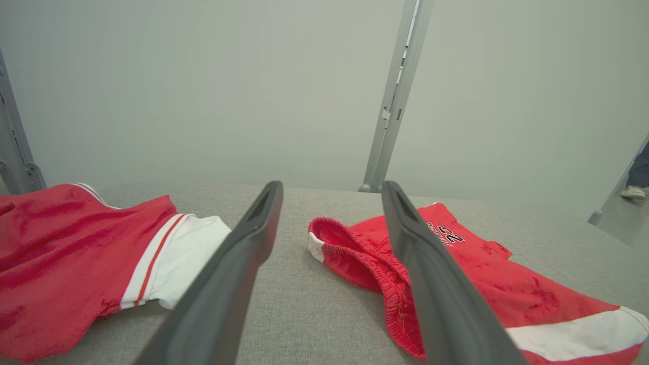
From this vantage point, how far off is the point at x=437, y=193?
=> Maybe 35.2 inches.
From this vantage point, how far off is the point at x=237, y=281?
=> Maybe 2.6 inches.
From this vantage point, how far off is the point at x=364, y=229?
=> Maybe 13.8 inches.
